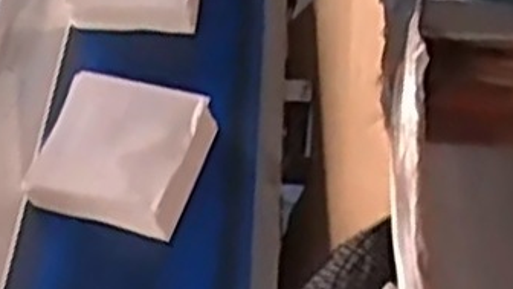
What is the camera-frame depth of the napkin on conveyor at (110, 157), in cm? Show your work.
Edges: (50, 133), (200, 175)
Actual size across the view ≈ 9.6 cm
Size in pixels = sqrt((200 - 50)^2 + (175 - 133)^2) = 156 px
Focal length ≈ 1030 px
Depth = focal length * actual size / size in pixels = 1030 * 9.6 / 156 = 63.4 cm
